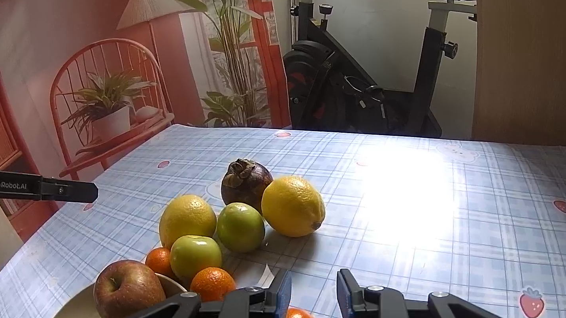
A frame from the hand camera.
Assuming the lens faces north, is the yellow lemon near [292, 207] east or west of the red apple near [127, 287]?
East
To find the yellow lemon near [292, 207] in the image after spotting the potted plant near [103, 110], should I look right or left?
Right
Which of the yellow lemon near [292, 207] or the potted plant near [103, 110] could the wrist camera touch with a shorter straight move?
The yellow lemon
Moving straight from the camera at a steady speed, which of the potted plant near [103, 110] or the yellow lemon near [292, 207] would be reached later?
The potted plant
